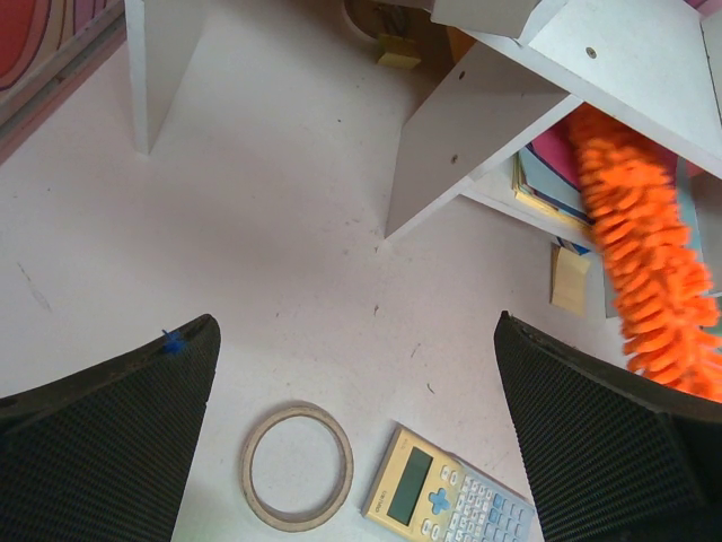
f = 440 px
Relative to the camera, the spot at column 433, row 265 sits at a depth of 19 inches.
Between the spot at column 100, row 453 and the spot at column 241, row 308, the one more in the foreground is the spot at column 100, row 453.
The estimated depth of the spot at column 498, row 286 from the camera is 20 inches.
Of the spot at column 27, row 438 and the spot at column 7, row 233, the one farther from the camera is the spot at column 7, row 233.
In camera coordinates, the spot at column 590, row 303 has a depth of 22 inches.
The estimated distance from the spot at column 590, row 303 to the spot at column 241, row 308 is 17 inches.
